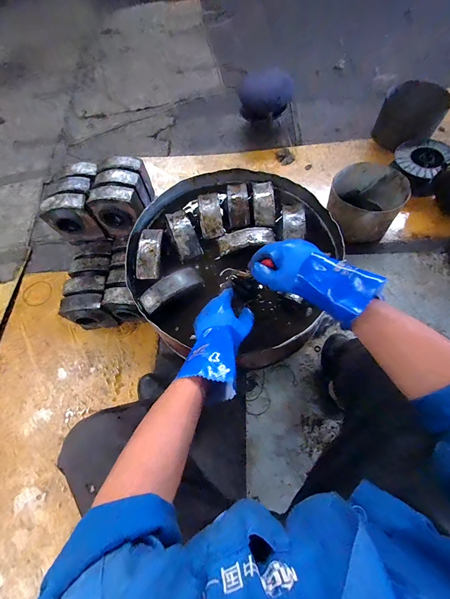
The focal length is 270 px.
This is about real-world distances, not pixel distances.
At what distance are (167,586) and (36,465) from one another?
97.4 centimetres

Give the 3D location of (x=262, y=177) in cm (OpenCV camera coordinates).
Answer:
(11.7, -38.1, 83.8)

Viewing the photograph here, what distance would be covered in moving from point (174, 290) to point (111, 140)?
143.6cm

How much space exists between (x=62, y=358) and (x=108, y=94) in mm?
1807

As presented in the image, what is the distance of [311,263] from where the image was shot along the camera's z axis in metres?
0.425

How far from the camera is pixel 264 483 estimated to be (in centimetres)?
81.1

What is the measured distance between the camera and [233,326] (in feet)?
1.641

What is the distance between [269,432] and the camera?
2.864 feet

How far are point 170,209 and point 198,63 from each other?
1807 millimetres

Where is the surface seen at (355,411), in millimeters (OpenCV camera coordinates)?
(271, 232, 557)

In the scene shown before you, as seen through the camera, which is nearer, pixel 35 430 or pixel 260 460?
pixel 260 460

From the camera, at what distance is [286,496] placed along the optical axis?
79.8 cm

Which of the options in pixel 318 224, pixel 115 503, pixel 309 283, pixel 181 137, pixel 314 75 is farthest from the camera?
pixel 314 75

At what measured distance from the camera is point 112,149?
158.4 cm

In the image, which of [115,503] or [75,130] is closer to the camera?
[115,503]

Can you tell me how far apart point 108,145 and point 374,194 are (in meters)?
1.492

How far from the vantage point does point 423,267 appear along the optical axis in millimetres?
1126

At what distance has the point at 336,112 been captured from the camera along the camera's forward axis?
1.555 meters

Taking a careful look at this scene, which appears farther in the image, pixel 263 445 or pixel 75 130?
pixel 75 130

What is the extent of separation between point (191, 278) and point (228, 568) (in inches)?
21.80

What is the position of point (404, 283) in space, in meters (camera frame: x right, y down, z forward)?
(0.722, -0.065, 1.084)

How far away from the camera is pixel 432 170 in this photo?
4.154ft

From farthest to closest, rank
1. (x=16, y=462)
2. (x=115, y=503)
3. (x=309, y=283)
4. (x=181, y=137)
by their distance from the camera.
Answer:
(x=181, y=137) > (x=16, y=462) > (x=309, y=283) > (x=115, y=503)
